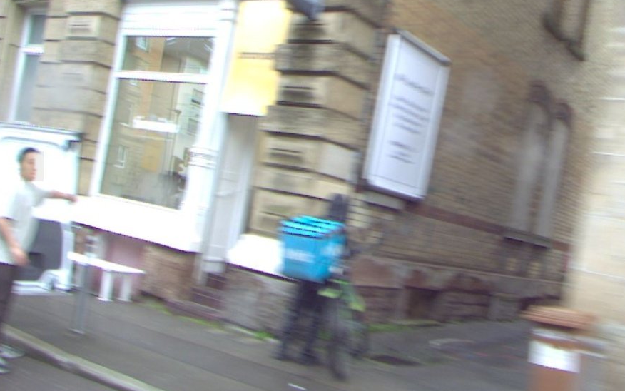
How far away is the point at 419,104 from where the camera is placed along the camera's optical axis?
29.6 ft

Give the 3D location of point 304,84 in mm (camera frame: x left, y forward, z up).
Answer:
(65, 7965, 1176)

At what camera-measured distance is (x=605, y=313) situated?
5.69 meters

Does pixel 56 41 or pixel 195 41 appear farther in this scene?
pixel 56 41

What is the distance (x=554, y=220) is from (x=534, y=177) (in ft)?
4.61

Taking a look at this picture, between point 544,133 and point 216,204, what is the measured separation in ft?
20.7

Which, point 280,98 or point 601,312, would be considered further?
point 280,98

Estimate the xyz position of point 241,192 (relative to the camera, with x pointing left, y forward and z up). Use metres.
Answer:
(0.91, 9.57, 0.03)

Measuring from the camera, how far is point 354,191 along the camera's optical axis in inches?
330

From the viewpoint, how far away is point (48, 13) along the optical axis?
1212 cm

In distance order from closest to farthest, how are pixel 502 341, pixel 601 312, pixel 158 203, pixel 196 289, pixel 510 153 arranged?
pixel 601 312, pixel 196 289, pixel 502 341, pixel 158 203, pixel 510 153

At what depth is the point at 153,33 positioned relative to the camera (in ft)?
34.1

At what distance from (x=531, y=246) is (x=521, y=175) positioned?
4.90 feet

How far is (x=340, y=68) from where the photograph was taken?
25.5ft

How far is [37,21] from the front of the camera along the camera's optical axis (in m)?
12.9

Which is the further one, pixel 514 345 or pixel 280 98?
pixel 514 345

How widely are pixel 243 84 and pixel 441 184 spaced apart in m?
3.01

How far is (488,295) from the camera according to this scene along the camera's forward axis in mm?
11387

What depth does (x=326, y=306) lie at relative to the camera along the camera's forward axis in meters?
6.69

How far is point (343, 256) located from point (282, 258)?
1022 mm

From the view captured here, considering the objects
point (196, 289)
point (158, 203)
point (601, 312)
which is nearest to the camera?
point (601, 312)

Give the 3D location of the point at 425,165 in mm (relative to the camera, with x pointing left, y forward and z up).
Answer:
(-1521, 9299, 386)

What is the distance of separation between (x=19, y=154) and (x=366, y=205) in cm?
375
